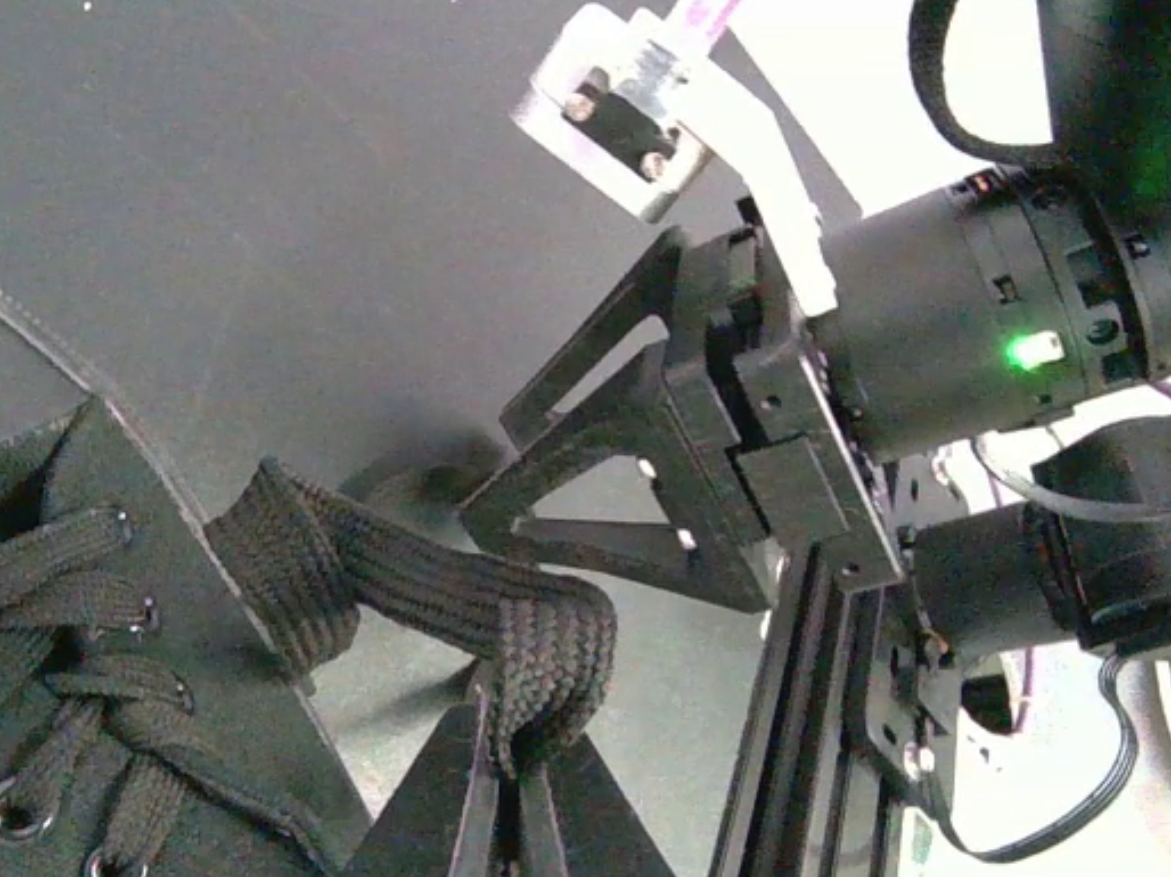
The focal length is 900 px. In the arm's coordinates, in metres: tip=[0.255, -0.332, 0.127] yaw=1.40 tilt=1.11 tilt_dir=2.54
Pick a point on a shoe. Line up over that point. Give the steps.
Shoe: at (55, 766)
Going straight down, the gripper lands at: (228, 808)
Error right in the picture: about -0.027 m
Error up in the picture: about 0.003 m
Picture right, in the arm's axes = (cos(yaw), sin(yaw)) = (cos(1.40), sin(1.40)) = (0.170, 0.985)
Picture up, in the arm's axes = (-sin(yaw), cos(yaw)) = (-0.985, 0.170)
Move = error right * picture right + error up * picture up = -0.027 * (0.170, 0.985) + 0.003 * (-0.985, 0.170) = (-0.008, -0.026) m
Target = tip + move = (0.255, -0.332) + (-0.008, -0.026) = (0.247, -0.358) m
Distance to move = sqrt((-0.008)^2 + (-0.026)^2) = 0.027 m
Already lined up (within 0.02 m)? 0.027 >= 0.02, so no
